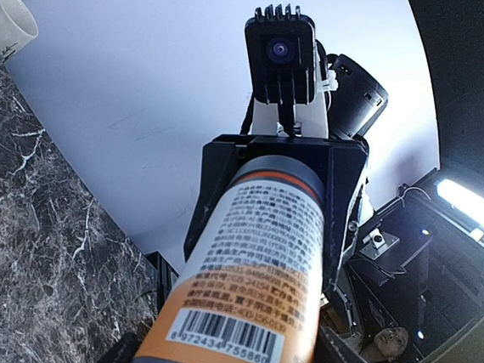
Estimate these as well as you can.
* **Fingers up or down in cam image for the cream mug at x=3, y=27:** up
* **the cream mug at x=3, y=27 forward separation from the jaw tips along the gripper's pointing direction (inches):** 9.3
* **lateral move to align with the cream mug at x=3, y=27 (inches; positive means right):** -10.5
